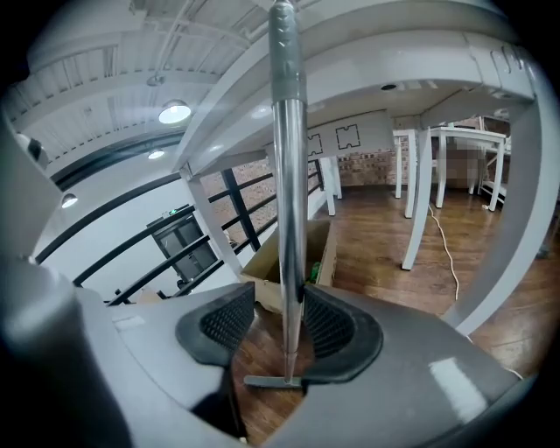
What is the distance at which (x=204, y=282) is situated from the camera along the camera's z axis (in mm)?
603

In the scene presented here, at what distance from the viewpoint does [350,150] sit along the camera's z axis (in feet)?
1.152

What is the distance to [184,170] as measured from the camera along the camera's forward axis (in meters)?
0.357

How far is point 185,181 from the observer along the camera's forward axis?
0.367 meters

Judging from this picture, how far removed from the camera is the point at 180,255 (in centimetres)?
53.8

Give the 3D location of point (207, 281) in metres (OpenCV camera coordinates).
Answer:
(-0.393, 0.320, 0.612)

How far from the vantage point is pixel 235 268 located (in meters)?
0.518

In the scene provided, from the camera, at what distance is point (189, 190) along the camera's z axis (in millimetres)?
374

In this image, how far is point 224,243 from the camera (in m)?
0.474

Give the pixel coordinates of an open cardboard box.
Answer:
(320, 247)
